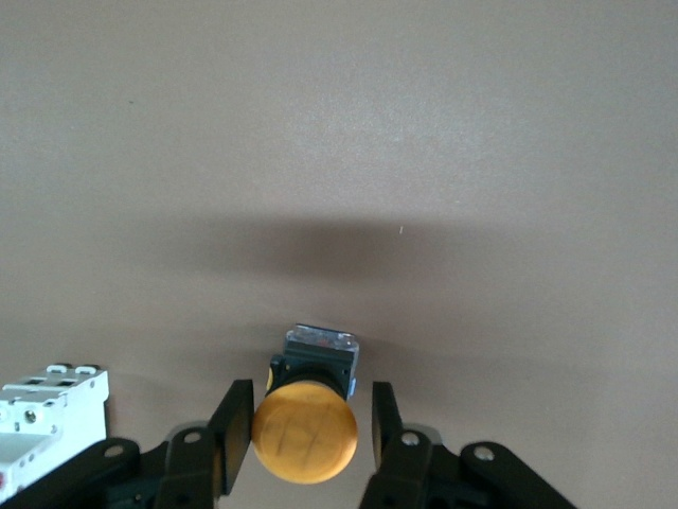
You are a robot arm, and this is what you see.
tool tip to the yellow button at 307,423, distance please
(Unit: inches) 1.1 inches away.
